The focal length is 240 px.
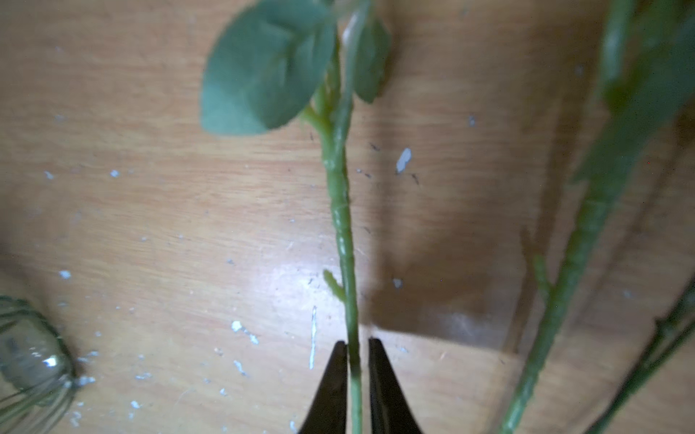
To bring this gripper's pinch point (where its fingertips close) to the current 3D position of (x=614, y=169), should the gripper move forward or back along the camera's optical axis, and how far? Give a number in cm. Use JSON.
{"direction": "back", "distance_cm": 2.2}

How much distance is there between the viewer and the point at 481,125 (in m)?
0.078

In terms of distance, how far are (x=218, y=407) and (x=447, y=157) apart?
0.592 ft

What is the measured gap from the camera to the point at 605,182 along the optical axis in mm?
74

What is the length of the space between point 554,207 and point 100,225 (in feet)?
0.679

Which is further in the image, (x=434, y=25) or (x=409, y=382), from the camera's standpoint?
(x=409, y=382)

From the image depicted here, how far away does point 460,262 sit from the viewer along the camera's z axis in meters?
0.091

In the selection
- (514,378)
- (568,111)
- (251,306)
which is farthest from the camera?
(251,306)

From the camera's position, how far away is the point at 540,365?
9.3cm

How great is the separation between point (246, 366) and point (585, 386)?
0.151 metres

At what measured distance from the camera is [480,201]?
0.275 ft

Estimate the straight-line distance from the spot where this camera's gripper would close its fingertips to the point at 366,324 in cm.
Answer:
1.4

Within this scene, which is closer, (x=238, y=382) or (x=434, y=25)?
(x=434, y=25)

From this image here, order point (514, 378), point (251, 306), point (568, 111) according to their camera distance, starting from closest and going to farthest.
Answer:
1. point (568, 111)
2. point (514, 378)
3. point (251, 306)

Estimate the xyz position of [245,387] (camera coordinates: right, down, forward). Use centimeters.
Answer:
(-5.9, 9.0, 13.6)

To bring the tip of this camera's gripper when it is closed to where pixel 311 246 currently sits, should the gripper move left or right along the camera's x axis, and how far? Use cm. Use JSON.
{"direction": "left", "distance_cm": 1.8}

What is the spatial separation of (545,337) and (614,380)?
27 mm

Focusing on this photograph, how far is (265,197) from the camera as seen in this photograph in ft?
0.337

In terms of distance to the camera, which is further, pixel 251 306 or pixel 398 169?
pixel 251 306

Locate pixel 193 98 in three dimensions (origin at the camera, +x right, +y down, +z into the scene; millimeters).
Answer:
(-64, -45, 99)

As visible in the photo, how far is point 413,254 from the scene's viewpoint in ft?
0.309

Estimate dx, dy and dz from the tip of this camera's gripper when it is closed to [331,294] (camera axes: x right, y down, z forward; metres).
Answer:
(-0.010, -0.018, 0.012)

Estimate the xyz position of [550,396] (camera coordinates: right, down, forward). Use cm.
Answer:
(7.8, 6.7, 9.5)

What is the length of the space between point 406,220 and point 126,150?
0.132 meters

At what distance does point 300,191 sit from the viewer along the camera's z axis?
0.322 ft

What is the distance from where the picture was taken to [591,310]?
0.084 metres
